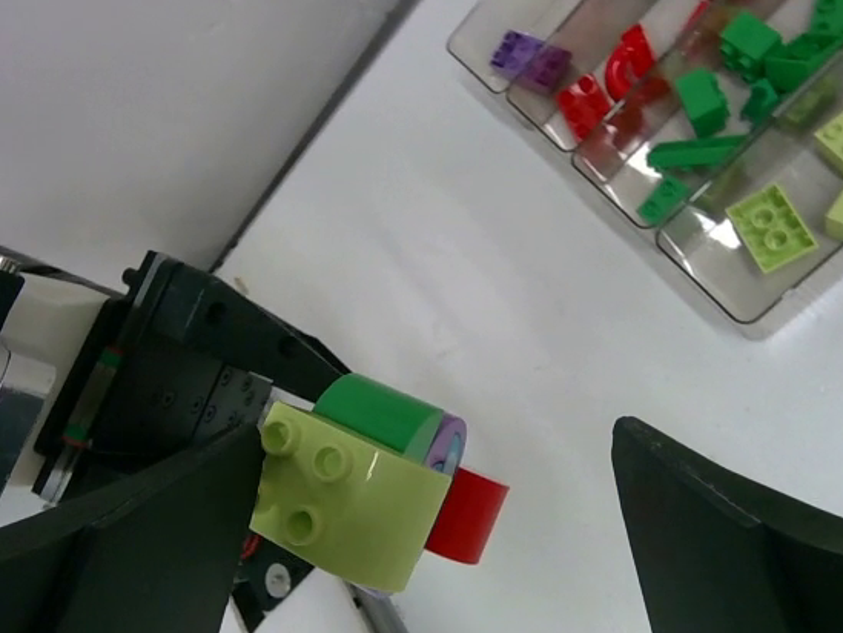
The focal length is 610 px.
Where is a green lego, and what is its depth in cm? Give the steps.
Location: (770, 226)
Endpoints: (751, 195), (792, 262)
Size in the image = √((792 − 751)² + (262 − 195)²) = 79 px
Physical size ≈ 4.8 cm
Depth = focal length × physical size ÷ size in the image = 610 × 4.8 ÷ 79 = 37.1 cm
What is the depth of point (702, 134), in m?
0.39
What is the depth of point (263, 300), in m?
0.62
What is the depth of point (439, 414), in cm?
18.4
